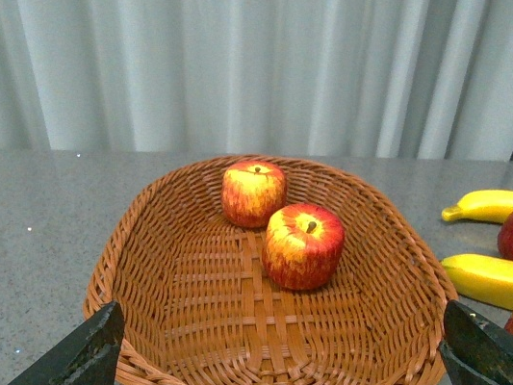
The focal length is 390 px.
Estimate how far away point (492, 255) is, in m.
0.408
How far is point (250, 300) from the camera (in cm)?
31.5
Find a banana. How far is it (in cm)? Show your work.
Location: (502, 283)
Edges: (489, 304), (498, 258)
Apparent size = √((498 − 489)² + (304 − 258)²) = 47 px
Physical size ≈ 4.1 cm
Depth = focal length × physical size ÷ apparent size = 390 × 4.1 ÷ 47 = 34.0 cm
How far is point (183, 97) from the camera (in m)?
0.659
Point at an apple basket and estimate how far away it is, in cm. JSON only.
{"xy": [269, 368], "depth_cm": 25.8}
